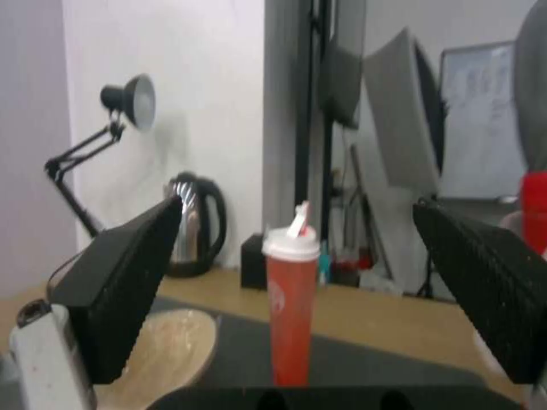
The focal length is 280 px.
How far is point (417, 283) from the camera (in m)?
2.92
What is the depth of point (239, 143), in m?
0.88
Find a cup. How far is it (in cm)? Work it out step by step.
Pixel: (292, 307)
Endpoints: (268, 296), (314, 292)
Apparent size = √((314 − 268)² + (296 − 292)²) = 46 px
True size ≈ 7.0 cm
Distance = focal length × true size / apparent size = 280 × 7.0 / 46 = 42.6 cm
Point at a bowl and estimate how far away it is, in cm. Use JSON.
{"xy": [171, 353], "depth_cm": 45.9}
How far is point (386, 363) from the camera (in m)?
0.51
